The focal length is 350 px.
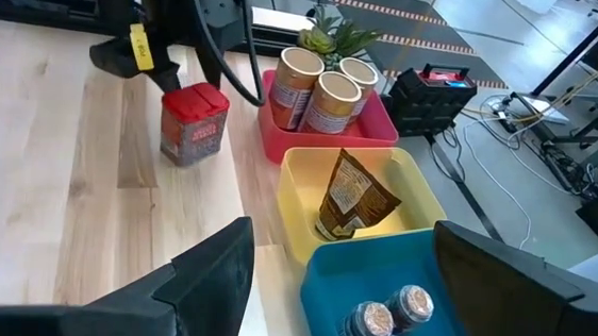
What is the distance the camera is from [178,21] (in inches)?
13.64

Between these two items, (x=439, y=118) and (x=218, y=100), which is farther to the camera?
(x=439, y=118)

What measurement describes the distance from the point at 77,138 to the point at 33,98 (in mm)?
83

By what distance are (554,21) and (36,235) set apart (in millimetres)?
6764

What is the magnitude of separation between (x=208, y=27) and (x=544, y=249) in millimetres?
2452

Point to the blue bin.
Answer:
(396, 289)

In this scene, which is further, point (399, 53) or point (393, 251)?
point (399, 53)

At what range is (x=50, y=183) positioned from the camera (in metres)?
0.37

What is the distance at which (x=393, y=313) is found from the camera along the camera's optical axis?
34.8 cm

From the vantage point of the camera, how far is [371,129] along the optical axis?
540 millimetres

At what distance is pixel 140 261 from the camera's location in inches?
13.55

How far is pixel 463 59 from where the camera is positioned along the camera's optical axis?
3.56m

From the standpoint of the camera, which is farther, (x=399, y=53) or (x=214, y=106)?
(x=399, y=53)

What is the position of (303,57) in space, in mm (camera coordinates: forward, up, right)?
(477, 151, 7)

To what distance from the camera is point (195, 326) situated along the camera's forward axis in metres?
0.06

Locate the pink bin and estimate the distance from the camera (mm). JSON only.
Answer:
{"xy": [326, 141], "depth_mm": 461}

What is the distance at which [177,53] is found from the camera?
22.80 inches

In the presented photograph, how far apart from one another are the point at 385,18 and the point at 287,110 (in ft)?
11.59

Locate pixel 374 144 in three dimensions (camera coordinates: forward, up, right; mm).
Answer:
(485, 34, 107)
